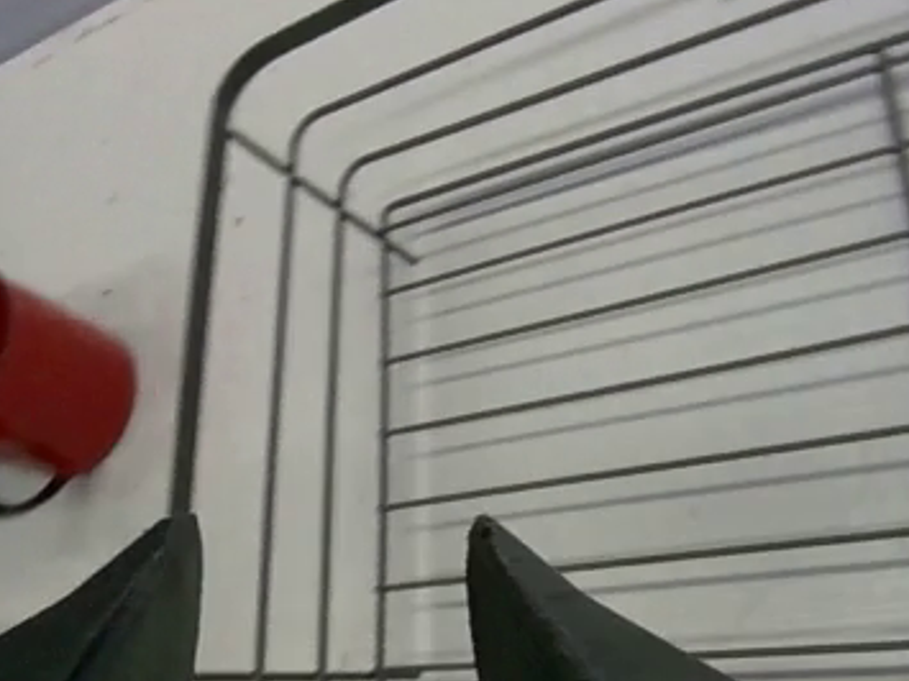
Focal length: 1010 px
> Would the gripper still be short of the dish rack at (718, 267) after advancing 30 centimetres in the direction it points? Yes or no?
No.
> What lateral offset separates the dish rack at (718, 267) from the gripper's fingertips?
Best guess: 13.5 centimetres right.
